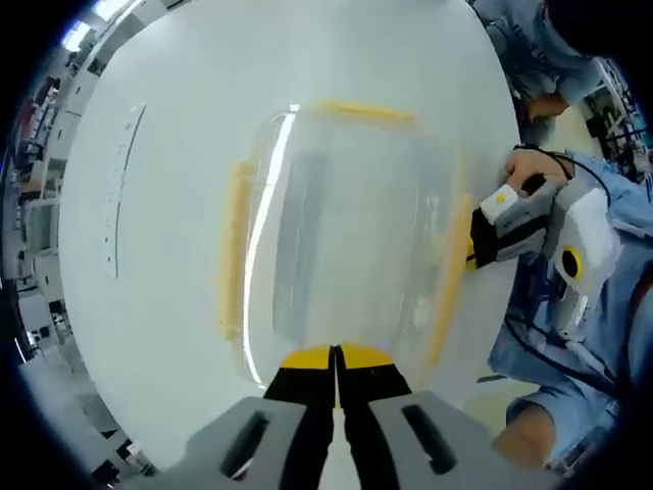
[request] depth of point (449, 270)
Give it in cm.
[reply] 18.9 cm
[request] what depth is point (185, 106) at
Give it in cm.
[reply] 19.4 cm
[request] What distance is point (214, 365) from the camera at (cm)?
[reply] 21.5 cm
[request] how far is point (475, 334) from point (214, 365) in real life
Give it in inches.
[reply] 12.8 in
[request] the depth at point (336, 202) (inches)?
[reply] 7.6 in
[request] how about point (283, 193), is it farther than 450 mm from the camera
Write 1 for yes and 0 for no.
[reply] 0
